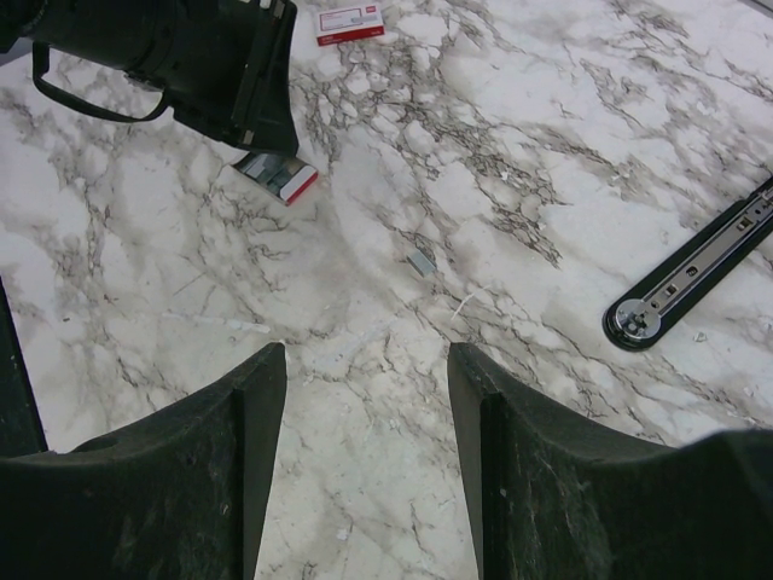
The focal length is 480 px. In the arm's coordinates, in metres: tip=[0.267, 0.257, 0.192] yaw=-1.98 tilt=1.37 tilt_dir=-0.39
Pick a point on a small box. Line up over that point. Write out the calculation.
Small box: pixel (353, 23)
Spot straight below the gripper: (403, 448)
Offset right in the picture ~ -0.038 m
Offset up in the picture ~ 0.407 m
Picture right, in the arm's axes = (cos(yaw), sin(yaw)) = (cos(-1.98), sin(-1.98)) = (-0.398, -0.917)
Picture up, in the arm's axes = (-sin(yaw), cos(yaw)) = (0.917, -0.398)
Move = offset right * picture right + offset up * picture up = -0.038 * (-0.398, -0.917) + 0.407 * (0.917, -0.398) = (0.388, -0.127) m
New position = tip + move = (0.267, 0.257) + (0.388, -0.127) = (0.655, 0.130) m
Length of the move = sqrt(0.388**2 + (-0.127)**2) = 0.408 m
Already lined up (within 0.02 m)? 0.408 >= 0.02, so no
